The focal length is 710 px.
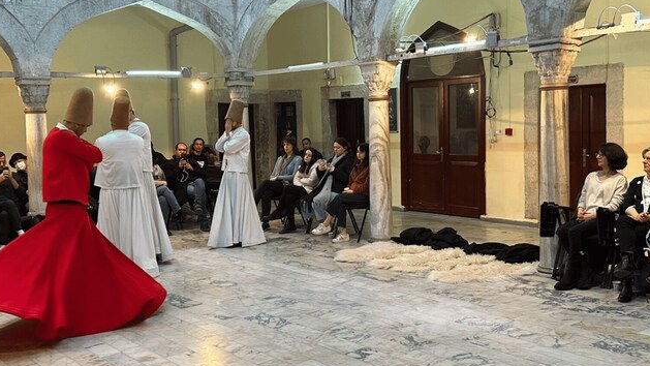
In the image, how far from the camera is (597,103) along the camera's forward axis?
359 inches

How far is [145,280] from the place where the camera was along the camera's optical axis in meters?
5.66

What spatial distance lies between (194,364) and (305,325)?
106 centimetres

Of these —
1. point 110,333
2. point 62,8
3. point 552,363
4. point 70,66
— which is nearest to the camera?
point 552,363

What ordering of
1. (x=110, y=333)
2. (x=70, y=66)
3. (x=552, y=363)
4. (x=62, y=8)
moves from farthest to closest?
1. (x=70, y=66)
2. (x=62, y=8)
3. (x=110, y=333)
4. (x=552, y=363)

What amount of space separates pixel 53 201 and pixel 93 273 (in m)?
0.62

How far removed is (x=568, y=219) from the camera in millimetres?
6713

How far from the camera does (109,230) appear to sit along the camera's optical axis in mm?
6946

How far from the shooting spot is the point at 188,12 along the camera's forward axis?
10226mm

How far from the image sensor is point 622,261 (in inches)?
240

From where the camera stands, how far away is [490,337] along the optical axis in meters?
4.94

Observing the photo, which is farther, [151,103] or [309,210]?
[151,103]

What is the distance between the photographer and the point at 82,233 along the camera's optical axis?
5304mm

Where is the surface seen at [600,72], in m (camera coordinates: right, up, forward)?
(3.51, 1.40, 8.93)

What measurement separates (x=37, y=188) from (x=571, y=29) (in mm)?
6737

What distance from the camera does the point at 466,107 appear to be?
10767 millimetres

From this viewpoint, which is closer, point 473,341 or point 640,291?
point 473,341

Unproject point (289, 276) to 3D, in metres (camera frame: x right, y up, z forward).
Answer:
(-0.35, -0.92, 7.09)

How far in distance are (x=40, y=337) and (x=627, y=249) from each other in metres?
4.62

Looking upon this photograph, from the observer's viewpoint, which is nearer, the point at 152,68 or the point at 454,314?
the point at 454,314

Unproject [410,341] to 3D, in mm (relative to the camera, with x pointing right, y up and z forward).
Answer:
(587, -1082, 4879)

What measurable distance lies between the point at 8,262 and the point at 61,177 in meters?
0.70

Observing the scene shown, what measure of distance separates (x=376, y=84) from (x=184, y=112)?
618cm
